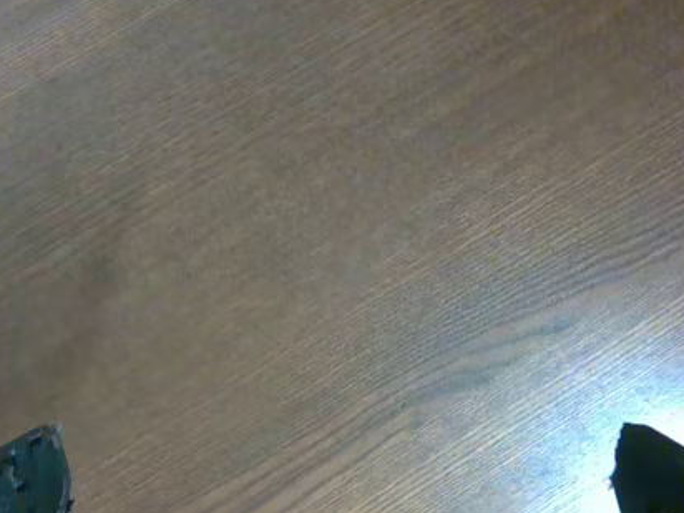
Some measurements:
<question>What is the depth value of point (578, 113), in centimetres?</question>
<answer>Approximately 31.0 centimetres.</answer>
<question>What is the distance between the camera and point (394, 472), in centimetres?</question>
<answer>The depth is 27.5 centimetres.</answer>
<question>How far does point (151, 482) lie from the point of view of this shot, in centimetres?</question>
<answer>The depth is 27.1 centimetres.</answer>
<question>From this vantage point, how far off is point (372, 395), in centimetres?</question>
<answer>Close to 28.1 centimetres.</answer>
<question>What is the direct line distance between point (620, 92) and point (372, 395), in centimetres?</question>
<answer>I'd say 22.3 centimetres.</answer>
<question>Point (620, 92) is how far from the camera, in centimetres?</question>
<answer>Close to 31.3 centimetres.</answer>
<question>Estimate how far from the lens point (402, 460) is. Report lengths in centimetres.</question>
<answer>27.6 centimetres, roughly.</answer>
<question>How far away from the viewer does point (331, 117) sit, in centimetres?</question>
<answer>It's roughly 30.5 centimetres from the lens.</answer>
